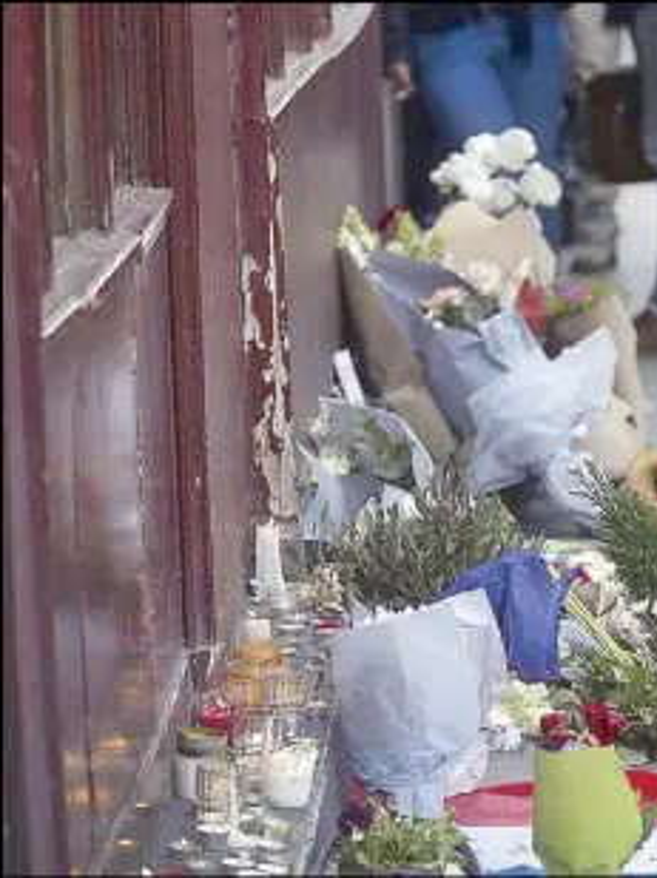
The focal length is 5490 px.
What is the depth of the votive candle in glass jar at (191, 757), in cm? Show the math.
Edge pixels: (215, 729), (175, 795)
Physical size ≈ 11.2 cm
Apparent size = √((215 − 175)² + (795 − 729)²) = 77 px
Distance from the camera = focal length × physical size / apparent size = 5490 × 11.2 / 77 = 798.5 cm
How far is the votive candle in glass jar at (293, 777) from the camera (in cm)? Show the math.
Edge pixels: (296, 741), (296, 808)
Physical size ≈ 9.9 cm
Apparent size = 808 − 741 = 67 px
Distance from the camera = focal length × physical size / apparent size = 5490 × 9.9 / 67 = 811.2 cm
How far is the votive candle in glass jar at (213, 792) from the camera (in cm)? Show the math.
Edge pixels: (217, 755), (217, 830)
Physical size ≈ 10.6 cm
Apparent size = 830 − 755 = 75 px
Distance from the camera = focal length × physical size / apparent size = 5490 × 10.6 / 75 = 775.9 cm
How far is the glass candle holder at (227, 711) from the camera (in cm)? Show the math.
Edge pixels: (194, 711), (258, 711)
Physical size ≈ 10.1 cm
Apparent size = 258 − 194 = 64 px
Distance from the camera = focal length × physical size / apparent size = 5490 × 10.1 / 64 = 866.4 cm
